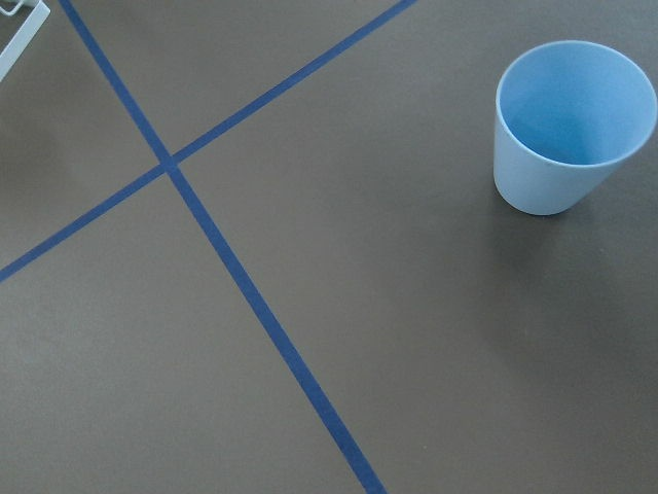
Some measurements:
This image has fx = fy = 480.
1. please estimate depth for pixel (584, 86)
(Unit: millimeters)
272 mm.
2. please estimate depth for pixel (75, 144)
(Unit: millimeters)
397 mm.
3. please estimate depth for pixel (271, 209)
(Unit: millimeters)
346 mm.
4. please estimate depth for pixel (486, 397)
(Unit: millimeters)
279 mm.
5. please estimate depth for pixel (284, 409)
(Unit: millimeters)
296 mm.
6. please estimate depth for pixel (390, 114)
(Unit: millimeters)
356 mm.
